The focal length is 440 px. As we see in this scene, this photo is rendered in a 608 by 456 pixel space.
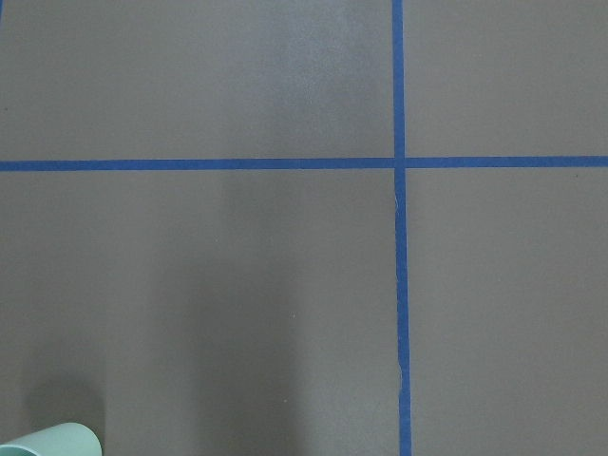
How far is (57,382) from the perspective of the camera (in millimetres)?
398

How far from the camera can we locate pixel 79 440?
14.30 inches

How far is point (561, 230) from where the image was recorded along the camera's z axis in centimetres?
40.0

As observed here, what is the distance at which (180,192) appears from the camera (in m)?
0.414

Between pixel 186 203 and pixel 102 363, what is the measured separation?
164 mm

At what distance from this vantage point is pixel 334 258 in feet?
1.322

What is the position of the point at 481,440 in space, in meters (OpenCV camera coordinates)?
(0.154, 0.187, 0.382)

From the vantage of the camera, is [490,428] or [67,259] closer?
[490,428]

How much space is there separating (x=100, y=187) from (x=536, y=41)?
0.439 metres

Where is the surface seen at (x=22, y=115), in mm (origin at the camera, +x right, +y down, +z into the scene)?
(-275, -108, 427)

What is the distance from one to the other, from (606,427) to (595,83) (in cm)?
31.4

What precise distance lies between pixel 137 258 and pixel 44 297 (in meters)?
0.094

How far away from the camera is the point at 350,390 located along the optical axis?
0.390m

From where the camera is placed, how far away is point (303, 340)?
1.298ft

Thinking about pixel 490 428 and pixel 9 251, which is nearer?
pixel 490 428

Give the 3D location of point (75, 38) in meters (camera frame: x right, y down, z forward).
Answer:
(-0.227, -0.187, 0.434)

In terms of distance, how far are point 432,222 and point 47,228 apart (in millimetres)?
361

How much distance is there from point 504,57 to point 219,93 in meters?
0.275

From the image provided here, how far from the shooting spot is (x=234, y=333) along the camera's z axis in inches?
15.67

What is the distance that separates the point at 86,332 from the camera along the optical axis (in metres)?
0.402
